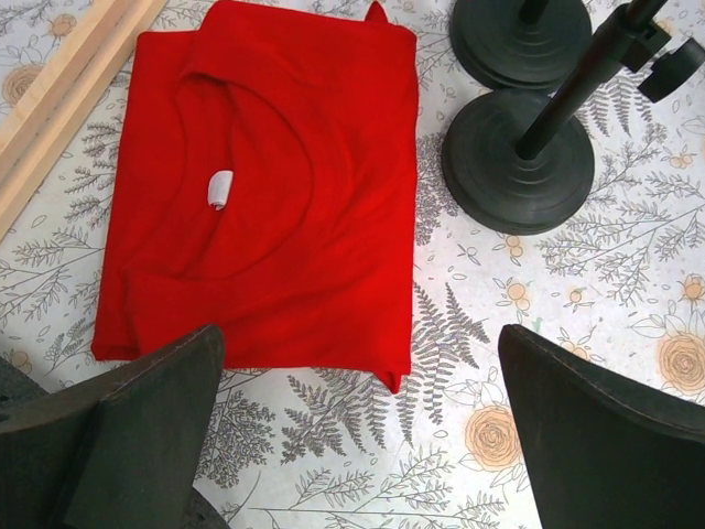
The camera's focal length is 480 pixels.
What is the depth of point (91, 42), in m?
0.31
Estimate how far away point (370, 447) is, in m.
0.30
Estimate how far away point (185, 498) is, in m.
0.12
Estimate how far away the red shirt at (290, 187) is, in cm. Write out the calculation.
True size ≈ 20.0 cm
Edge pixels: (117, 168), (416, 201)
Size in pixels = √((416 - 117)² + (201 - 168)²) = 301 px
Depth = focal length × true size / size in pixels = 480 × 20.0 / 301 = 31.9 cm
